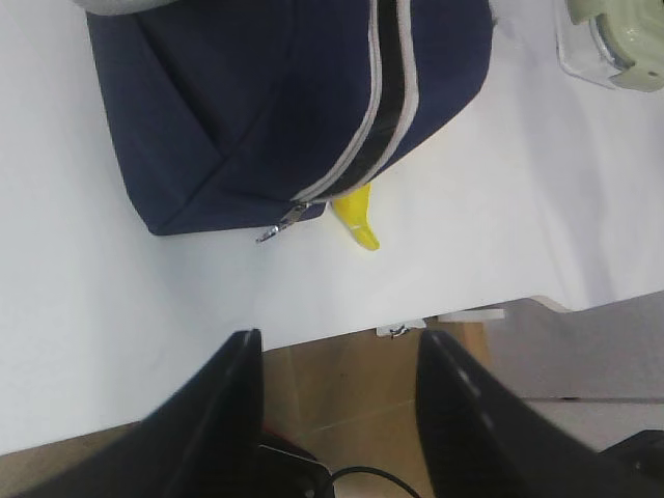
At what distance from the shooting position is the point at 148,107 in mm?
283

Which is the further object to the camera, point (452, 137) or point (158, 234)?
point (452, 137)

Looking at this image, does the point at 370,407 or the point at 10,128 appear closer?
the point at 10,128

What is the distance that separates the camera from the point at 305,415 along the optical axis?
1174 mm

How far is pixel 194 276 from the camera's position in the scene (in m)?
0.356

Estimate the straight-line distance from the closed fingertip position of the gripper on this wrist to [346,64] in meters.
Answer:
0.123

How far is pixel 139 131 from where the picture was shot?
0.306 m

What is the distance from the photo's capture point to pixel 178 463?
68mm

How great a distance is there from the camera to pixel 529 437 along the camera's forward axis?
0.075m

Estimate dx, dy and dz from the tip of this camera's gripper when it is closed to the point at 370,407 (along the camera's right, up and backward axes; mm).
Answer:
(93, -404, -1148)

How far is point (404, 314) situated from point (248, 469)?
0.340m

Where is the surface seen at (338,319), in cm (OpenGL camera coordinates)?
(0.5, -6.9, -40.3)

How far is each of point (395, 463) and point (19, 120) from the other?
119.5 cm

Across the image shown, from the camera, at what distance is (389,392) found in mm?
1305

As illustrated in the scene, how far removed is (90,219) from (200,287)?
3.28 inches

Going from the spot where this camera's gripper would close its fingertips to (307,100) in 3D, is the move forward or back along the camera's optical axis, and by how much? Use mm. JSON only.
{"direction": "forward", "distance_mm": 86}

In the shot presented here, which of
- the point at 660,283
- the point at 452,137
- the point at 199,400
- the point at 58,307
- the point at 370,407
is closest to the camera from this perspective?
the point at 199,400

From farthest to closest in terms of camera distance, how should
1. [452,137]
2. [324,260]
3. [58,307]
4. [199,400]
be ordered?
[452,137]
[324,260]
[58,307]
[199,400]

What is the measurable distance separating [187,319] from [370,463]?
1036 millimetres

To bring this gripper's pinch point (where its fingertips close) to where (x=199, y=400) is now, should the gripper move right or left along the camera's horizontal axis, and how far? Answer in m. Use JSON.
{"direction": "left", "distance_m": 0.024}

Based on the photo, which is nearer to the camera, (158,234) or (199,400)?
(199,400)

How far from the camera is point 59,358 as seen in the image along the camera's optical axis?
0.307 meters

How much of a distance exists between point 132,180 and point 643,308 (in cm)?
99.4

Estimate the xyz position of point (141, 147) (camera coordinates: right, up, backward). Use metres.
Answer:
(-0.117, 0.051, -0.315)

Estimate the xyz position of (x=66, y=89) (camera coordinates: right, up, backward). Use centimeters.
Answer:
(-17.7, 9.5, -34.4)

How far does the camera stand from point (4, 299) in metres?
0.300

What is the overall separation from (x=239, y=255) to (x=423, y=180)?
19.9 centimetres
